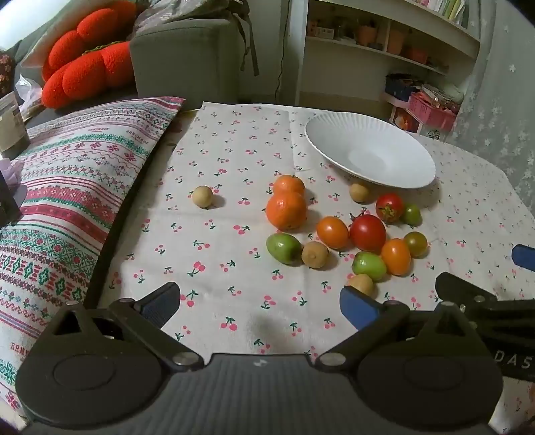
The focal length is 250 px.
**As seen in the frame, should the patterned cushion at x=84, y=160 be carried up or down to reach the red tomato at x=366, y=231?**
down

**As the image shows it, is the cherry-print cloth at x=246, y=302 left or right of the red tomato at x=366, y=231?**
left

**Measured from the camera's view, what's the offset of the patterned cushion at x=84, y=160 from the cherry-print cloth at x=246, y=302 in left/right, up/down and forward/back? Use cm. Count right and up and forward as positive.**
-20, +15, +3

